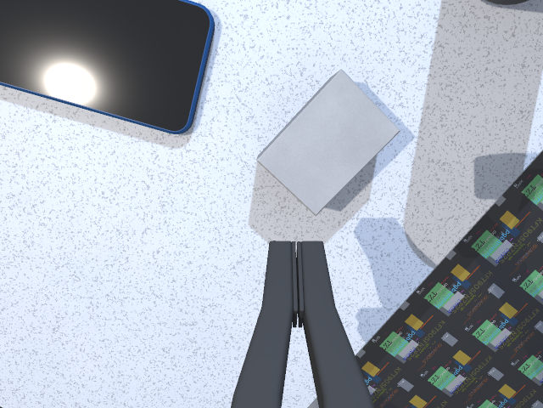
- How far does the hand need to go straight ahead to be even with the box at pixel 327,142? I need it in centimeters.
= 7.1
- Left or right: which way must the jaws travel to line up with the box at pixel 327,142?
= right
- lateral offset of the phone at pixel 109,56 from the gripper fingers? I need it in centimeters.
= 10.4 to the left
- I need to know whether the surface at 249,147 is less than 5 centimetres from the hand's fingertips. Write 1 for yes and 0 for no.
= 0
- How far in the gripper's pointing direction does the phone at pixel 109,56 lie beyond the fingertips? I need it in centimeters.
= 11.6
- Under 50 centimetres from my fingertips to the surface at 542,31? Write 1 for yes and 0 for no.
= 1
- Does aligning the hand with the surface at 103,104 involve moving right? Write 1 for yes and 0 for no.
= 0
